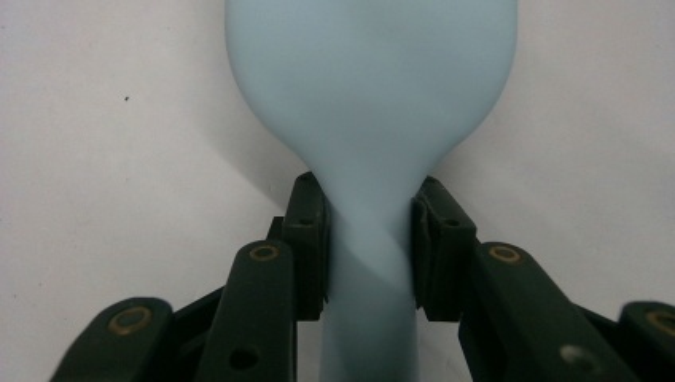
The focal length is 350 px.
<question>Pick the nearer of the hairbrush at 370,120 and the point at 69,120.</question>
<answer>The hairbrush at 370,120</answer>
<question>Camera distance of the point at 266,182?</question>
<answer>11 cm</answer>
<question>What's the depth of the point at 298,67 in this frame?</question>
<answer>7 cm</answer>
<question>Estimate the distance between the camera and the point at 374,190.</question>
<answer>8 cm</answer>
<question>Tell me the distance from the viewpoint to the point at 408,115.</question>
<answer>8 cm</answer>
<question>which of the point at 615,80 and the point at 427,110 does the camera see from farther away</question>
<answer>The point at 615,80</answer>
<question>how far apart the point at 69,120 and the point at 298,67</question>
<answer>9 cm</answer>
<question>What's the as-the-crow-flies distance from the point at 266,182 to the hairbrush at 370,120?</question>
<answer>5 cm</answer>
